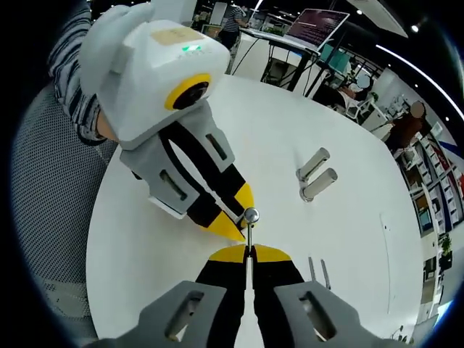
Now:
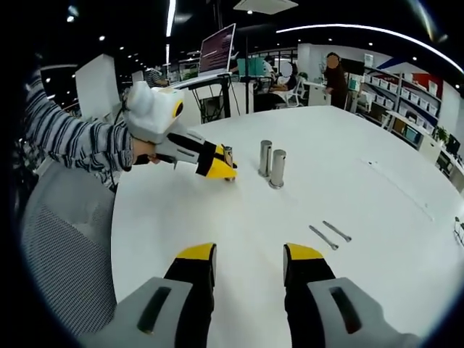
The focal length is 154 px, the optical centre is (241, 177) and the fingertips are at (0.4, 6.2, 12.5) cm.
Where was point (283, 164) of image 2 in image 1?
[327, 185]
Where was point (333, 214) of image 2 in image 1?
[331, 256]
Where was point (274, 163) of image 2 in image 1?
[319, 177]
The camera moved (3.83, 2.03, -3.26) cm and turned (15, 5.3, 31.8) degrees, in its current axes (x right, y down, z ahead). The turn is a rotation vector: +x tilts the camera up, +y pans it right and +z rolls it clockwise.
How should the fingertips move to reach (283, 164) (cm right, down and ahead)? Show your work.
Same point in image 1: (327, 185)
Lens distortion: too large to triangulate
Depth ~ 22.8 cm
Right of the camera ~ 6.4 cm
Down from the camera ~ -2.0 cm
Offset = (right, down, depth) - fingertips = (6.4, -2.0, 22.8) - (0.4, 6.2, 12.5) = (6.0, -8.2, 10.3) cm
Would closing now pinch that exact spot? no
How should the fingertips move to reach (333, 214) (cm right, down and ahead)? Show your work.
Same point in image 1: (331, 256)
Lens distortion: too large to triangulate
Depth ~ 20.2 cm
Right of the camera ~ 14.2 cm
Down from the camera ~ 5.7 cm
Offset = (right, down, depth) - fingertips = (14.2, 5.7, 20.2) - (0.4, 6.2, 12.5) = (13.8, -0.5, 7.7) cm
Would closing now pinch that exact spot? no
